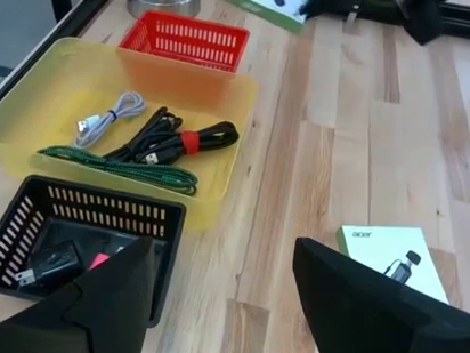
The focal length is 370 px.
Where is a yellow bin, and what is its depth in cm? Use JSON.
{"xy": [84, 72], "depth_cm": 48.3}
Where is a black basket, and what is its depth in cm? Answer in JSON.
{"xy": [51, 200], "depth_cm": 35.8}
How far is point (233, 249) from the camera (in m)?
0.370
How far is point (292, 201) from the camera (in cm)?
40.9
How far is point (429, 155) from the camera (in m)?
0.461
